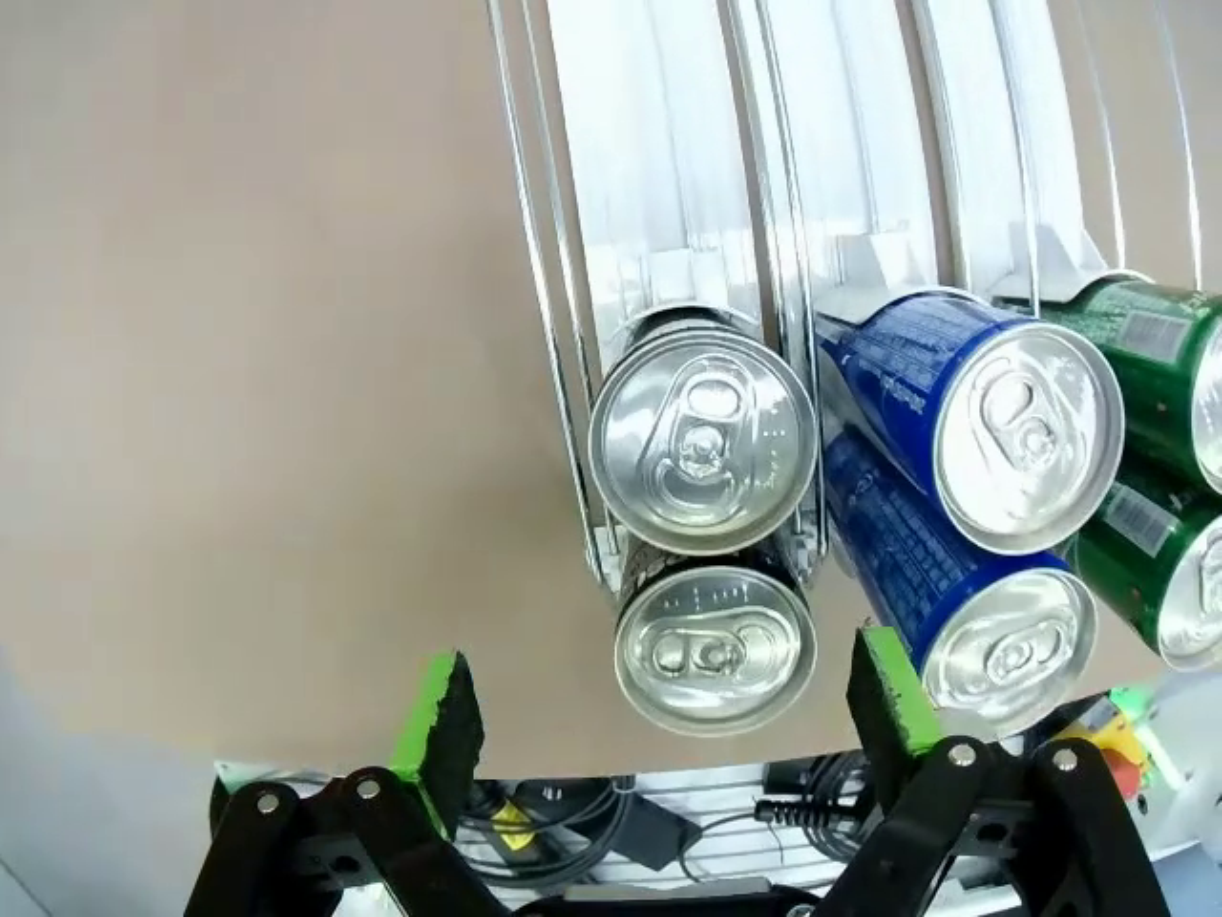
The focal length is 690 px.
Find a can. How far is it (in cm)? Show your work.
Location: (701, 421)
Endpoints: (607, 376), (798, 503)
Apparent size = √((798 − 607)² + (503 − 376)²) = 229 px
True size ≈ 5.3 cm
Depth = focal length × true size / apparent size = 690 × 5.3 / 229 = 16.0 cm
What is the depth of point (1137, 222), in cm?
23.7
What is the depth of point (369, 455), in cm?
29.7
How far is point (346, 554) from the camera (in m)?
0.31
